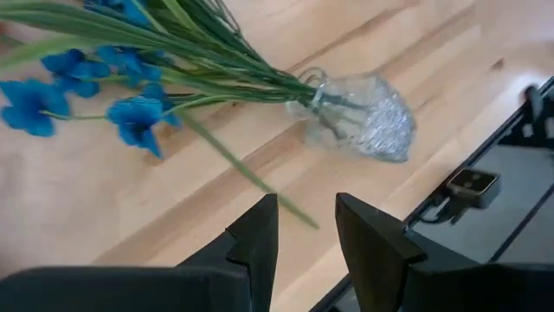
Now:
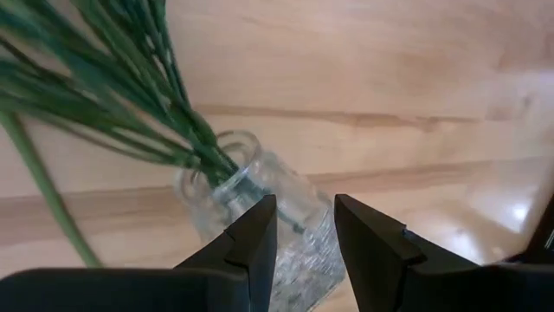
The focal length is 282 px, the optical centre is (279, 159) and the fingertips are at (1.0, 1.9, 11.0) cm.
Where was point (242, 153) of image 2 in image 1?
[317, 79]
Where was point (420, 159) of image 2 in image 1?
[425, 26]
